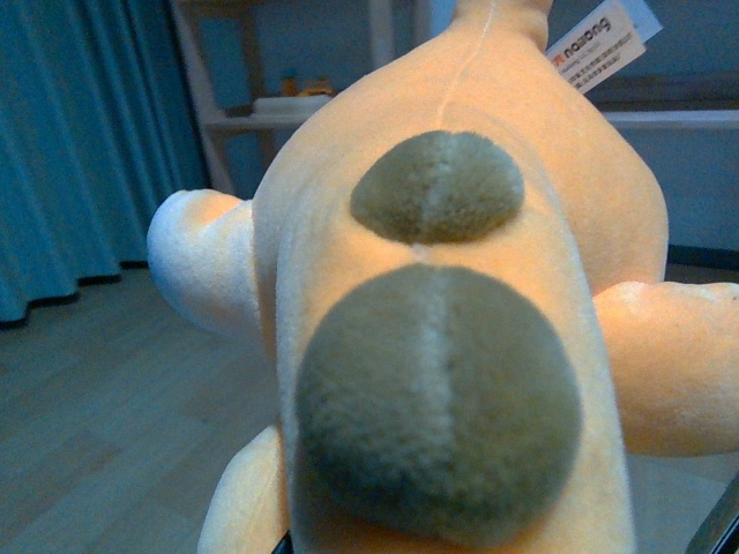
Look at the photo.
more distant: the spot at (472, 186) or the spot at (692, 392): The spot at (692, 392)
the spot at (107, 447) distance from lens: 879 mm
the orange-yellow plush animal seen at (462, 277) distance from lens: 65 mm
line length the spot at (367, 299) to the orange-yellow plush animal seen at (462, 277): 14 mm
3D distance between the spot at (210, 313) and the spot at (692, 392): 115 mm
greater camera distance (the spot at (448, 242), the spot at (210, 313)): The spot at (210, 313)
range to the spot at (389, 287): 66 mm
